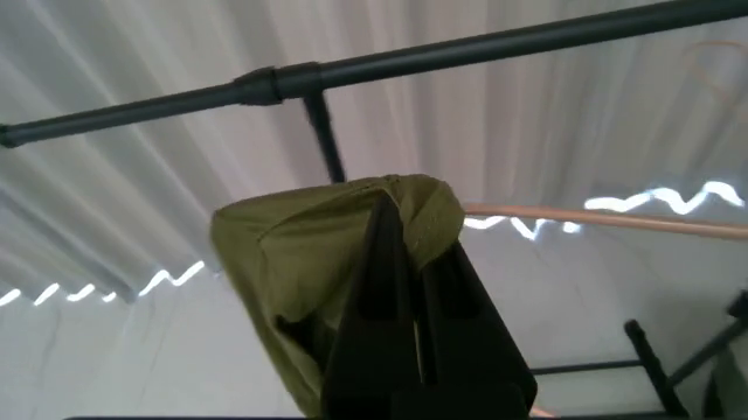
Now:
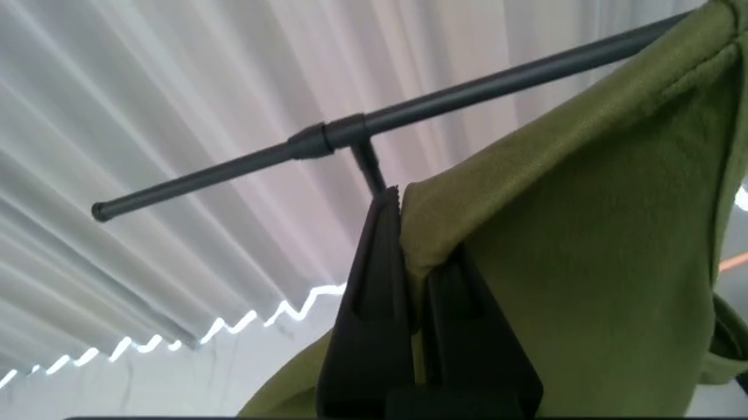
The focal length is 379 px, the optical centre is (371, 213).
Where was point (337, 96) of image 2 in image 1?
[303, 47]
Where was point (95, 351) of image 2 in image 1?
[17, 293]
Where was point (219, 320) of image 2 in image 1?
[161, 271]
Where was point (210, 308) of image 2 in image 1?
[152, 257]
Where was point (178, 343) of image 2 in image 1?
[112, 294]
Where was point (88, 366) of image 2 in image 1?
[9, 308]
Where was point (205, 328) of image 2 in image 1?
[144, 280]
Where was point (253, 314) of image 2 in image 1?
[199, 265]
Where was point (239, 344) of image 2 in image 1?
[180, 298]
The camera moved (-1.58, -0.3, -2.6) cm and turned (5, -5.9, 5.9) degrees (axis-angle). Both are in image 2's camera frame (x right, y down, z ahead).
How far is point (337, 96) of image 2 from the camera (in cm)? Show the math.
Same point in image 1: (303, 47)
Lens distortion: small
Without the rotation = (303, 47) rotated by (-5, 5.9, -5.9) degrees = (330, 93)
Shift in x = 330 − 337 = -7 px, too small to triangulate
Depth ≈ 106.5 cm
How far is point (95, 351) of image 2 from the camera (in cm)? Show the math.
Same point in image 1: (17, 293)
Lens distortion: small
Without the rotation = (17, 293) rotated by (-5, 5.9, -5.9) degrees = (87, 352)
Shift in x = 87 − 95 = -8 px, too small to triangulate
Depth ≈ 177.4 cm
